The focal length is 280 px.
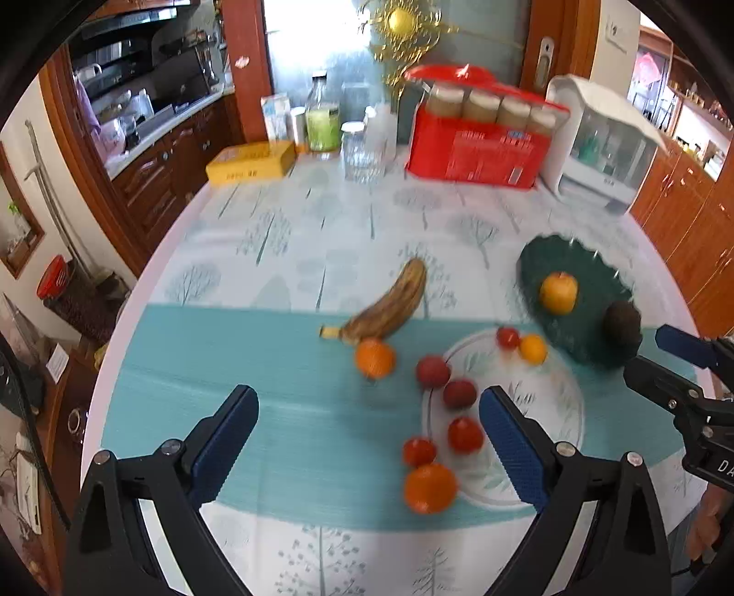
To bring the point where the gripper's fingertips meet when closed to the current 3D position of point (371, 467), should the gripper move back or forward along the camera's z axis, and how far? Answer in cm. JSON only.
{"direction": "forward", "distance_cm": 10.1}

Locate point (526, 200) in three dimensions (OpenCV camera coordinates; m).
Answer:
(0.332, -0.227, 0.481)

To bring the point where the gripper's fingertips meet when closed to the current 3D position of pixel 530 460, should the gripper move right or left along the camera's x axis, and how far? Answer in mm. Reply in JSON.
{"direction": "right", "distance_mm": 50}

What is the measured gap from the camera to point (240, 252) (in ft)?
1.274

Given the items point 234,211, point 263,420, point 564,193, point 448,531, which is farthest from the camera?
point 564,193

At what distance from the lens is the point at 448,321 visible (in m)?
0.321

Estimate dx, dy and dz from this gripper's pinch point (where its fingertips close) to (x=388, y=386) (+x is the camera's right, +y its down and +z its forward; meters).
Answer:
(0.023, 0.042, 0.147)

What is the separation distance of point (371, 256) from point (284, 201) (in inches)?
8.24

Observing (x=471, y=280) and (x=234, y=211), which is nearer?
(x=471, y=280)

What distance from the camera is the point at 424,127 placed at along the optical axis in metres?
0.401

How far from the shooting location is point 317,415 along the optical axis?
0.260m

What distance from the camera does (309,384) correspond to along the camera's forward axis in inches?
10.94

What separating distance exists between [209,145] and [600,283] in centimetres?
209.0

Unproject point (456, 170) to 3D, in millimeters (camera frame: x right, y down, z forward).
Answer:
(174, -268, 474)

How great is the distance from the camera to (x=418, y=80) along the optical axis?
1.095ft

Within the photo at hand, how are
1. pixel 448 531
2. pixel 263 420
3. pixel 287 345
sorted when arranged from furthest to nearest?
pixel 287 345, pixel 263 420, pixel 448 531

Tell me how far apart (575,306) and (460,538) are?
332 mm

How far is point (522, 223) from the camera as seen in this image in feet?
1.425

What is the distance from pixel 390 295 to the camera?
30.1cm

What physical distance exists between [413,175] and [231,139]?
1.925 m

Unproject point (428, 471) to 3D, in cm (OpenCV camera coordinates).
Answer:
(5.1, 13.2, 20.0)

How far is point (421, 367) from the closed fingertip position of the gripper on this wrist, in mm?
144

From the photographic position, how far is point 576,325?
0.307 meters

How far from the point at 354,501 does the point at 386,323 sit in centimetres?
17.8

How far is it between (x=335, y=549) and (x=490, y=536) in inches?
5.77

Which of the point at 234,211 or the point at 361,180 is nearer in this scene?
the point at 234,211

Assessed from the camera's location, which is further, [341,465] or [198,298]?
[198,298]
